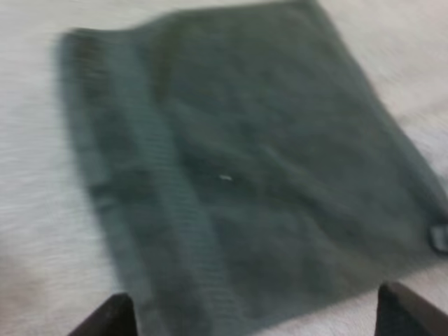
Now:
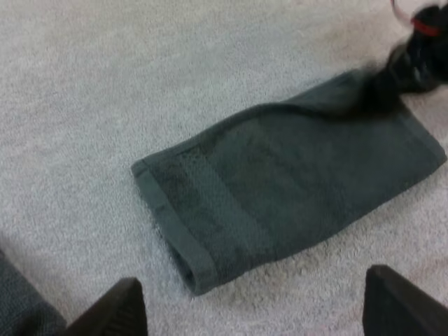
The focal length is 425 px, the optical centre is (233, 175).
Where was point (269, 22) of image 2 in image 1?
out of view
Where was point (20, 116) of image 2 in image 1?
out of view
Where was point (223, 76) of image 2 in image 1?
out of view
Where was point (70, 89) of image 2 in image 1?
out of view
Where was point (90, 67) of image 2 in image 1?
out of view
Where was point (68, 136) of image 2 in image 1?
out of view
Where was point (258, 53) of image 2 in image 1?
out of view
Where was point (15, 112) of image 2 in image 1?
out of view
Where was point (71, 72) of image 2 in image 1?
out of view
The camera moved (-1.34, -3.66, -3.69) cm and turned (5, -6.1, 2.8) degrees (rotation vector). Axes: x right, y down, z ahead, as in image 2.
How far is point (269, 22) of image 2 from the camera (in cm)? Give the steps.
Match in image 1: out of view, so can't triangulate
Depth by eye ~ 50.8 cm
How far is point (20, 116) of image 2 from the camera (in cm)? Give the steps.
Match in image 1: out of view, so can't triangulate
Depth by eye ~ 38.8 cm
